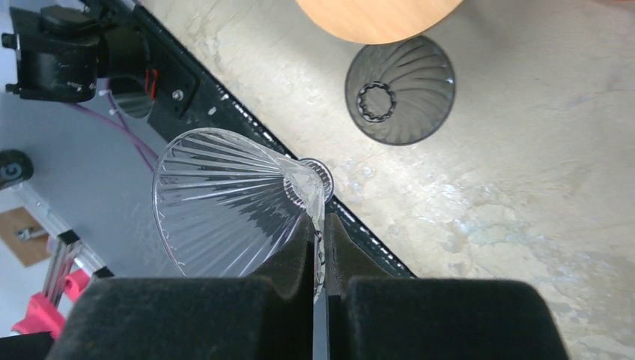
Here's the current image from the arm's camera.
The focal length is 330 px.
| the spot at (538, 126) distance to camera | 11.2 in |
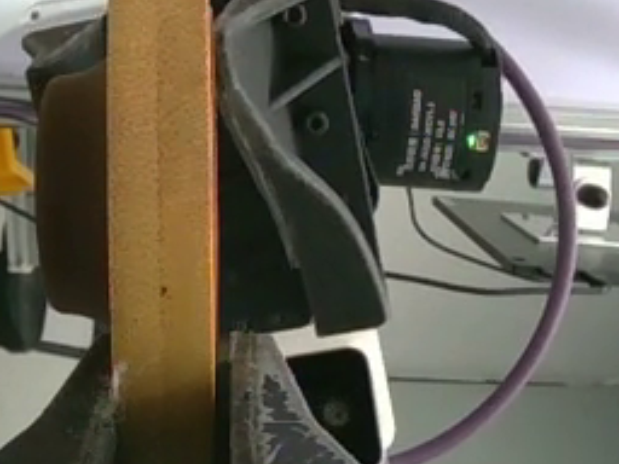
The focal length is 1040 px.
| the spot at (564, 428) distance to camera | 142.6 in |
